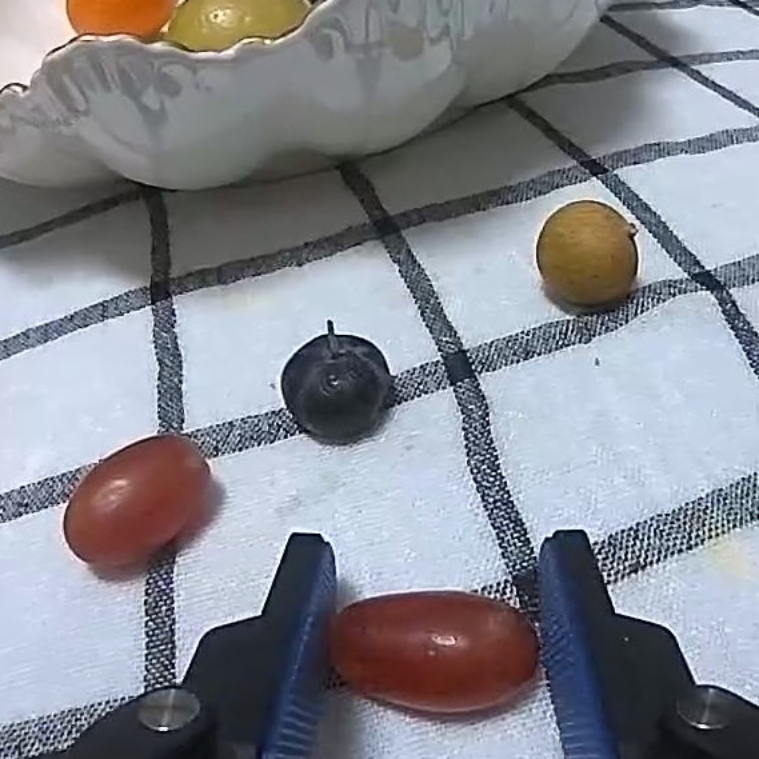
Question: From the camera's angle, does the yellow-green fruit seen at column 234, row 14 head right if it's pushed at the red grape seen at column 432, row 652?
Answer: Yes

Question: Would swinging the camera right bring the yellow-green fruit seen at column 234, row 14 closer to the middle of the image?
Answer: No

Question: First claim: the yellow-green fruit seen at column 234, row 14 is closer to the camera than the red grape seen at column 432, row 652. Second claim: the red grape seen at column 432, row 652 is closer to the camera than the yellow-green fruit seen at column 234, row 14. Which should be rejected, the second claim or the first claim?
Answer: The first claim

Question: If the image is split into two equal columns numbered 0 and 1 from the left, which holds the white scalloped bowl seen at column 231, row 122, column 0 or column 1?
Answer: Column 0

